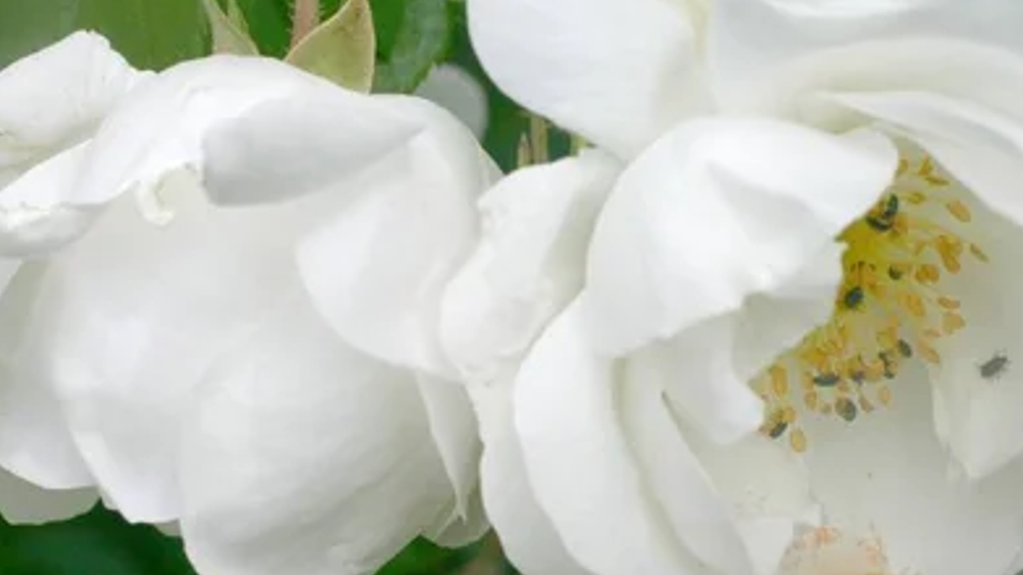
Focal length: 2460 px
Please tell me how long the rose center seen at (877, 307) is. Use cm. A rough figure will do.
3 centimeters

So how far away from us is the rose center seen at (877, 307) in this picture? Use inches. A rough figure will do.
9 inches

